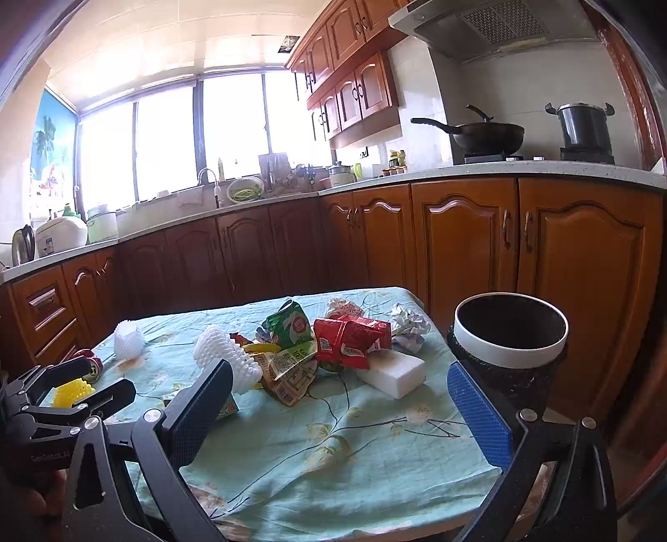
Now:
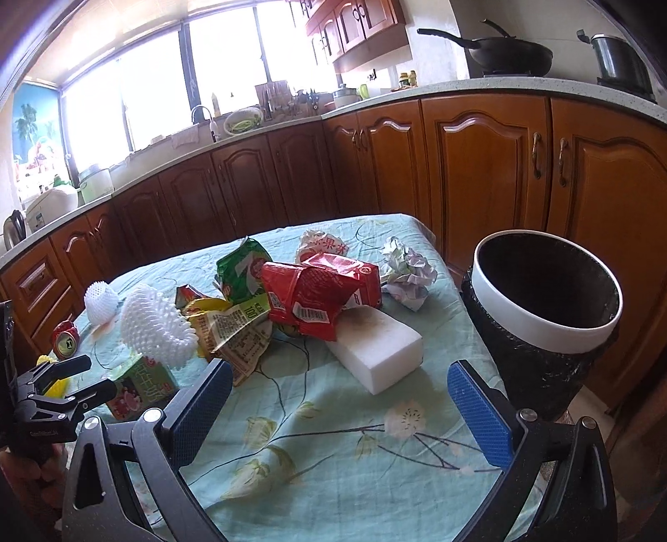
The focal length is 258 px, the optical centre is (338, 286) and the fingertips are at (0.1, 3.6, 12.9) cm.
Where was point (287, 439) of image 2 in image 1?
[344, 430]
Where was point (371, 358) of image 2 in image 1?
[396, 373]
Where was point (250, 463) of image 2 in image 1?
[317, 450]
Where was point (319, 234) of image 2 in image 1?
[343, 301]
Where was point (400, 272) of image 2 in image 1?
[405, 327]
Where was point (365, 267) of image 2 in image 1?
[382, 323]
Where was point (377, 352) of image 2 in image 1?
[399, 370]
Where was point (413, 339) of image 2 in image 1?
[420, 363]
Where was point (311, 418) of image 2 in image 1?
[358, 417]
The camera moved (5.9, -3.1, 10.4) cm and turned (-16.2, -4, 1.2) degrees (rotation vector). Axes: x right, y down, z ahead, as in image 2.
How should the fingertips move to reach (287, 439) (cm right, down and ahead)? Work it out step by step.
Match in image 1: (344, 430)
Lens distortion: noticeable, but triangulation still works here
With the camera's turn undone = (344, 430) rotated by (16.2, 4, -1.2) degrees = (363, 345)
Disparity in y = 345 - 439 = -94 px
Pixels from centre = 345 - 286 = 59 px
Depth = (focal length * move down - pixels from centre * move ahead) / disparity = (258 * (-3.1) - 59 * 10.4) / (-94) = (-799.8 - 613.6) / (-94) = -1413.4 / (-94) = 15.0 cm
Right of the camera ~ -3.5 cm
Down from the camera ~ 10.4 cm
From the fingertips = (right, down, depth) - fingertips = (-3.5, 10.4, 15.0) - (0.1, 3.6, 12.9) = (-3.6, 6.8, 2.1) cm
Between the fingers? no
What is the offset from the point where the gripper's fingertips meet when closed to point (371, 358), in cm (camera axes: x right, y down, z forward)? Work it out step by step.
Match in image 1: (396, 373)
Lens distortion: too large to triangulate
Depth ~ 16.4 cm
Right of the camera ~ 2.1 cm
Down from the camera ~ 4.8 cm
From the fingertips = (right, down, depth) - fingertips = (2.1, 4.8, 16.4) - (0.1, 3.6, 12.9) = (2.0, 1.2, 3.5) cm
Between the fingers? no
